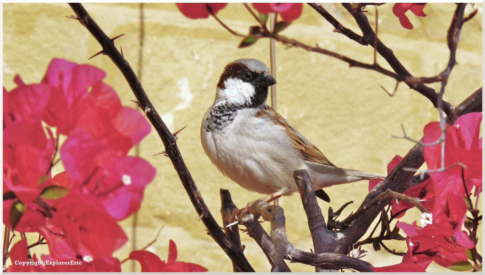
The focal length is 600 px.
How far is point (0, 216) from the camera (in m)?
0.318
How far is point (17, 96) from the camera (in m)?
0.313
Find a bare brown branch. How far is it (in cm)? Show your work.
Position in the image: (164, 137)
Endpoints: (76, 3), (243, 270)
Span in the image = sqrt((243 - 76)^2 + (270 - 3)^2) = 315 px
Real span ≈ 21.0 cm
Depth = focal length * real span / span in the image = 600 * 21.0 / 315 = 40.0 cm
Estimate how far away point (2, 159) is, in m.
0.313
